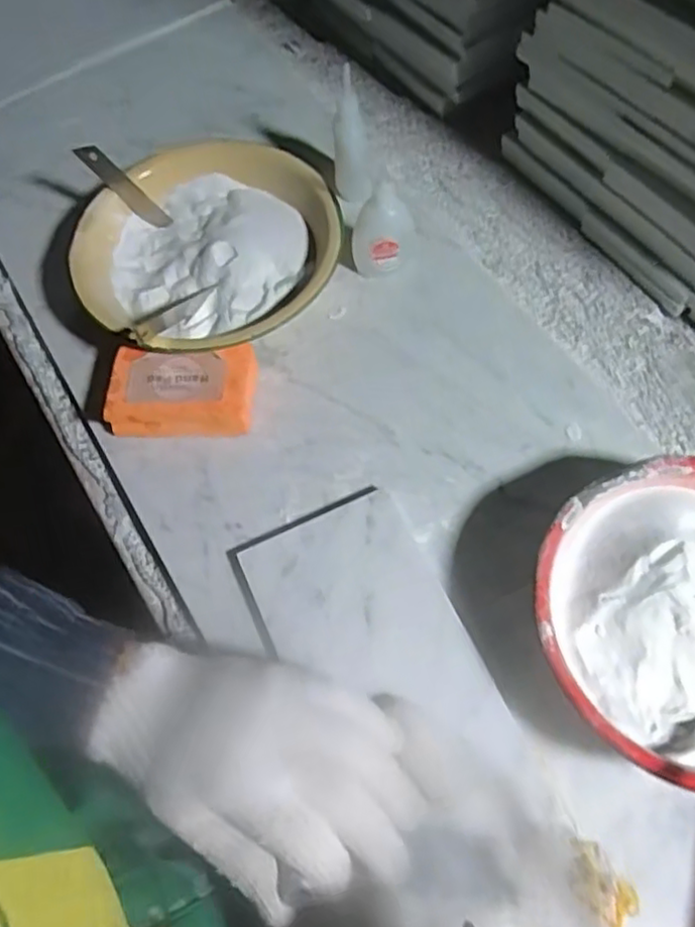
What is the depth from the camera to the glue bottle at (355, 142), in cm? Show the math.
Opposite edges: (345, 62), (359, 204)
True span across the line of sight ≈ 10.7 cm
Apparent span = √((359 - 345)² + (204 - 62)²) = 143 px
Focal length ≈ 690 px
Distance from the camera = focal length · true span / apparent span = 690 · 10.7 / 143 = 51.6 cm
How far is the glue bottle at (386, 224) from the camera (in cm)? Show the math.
Opposite edges: (389, 182), (362, 275)
True span across the line of sight ≈ 6.9 cm
Apparent span = √((389 - 362)² + (275 - 182)²) = 97 px
Distance from the camera = focal length · true span / apparent span = 690 · 6.9 / 97 = 49.1 cm
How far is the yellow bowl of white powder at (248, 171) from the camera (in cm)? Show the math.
Opposite edges: (70, 243), (341, 243)
True span across the line of sight ≈ 19.8 cm
Apparent span = 341 - 70 = 271 px
Distance from the camera = focal length · true span / apparent span = 690 · 19.8 / 271 = 50.4 cm
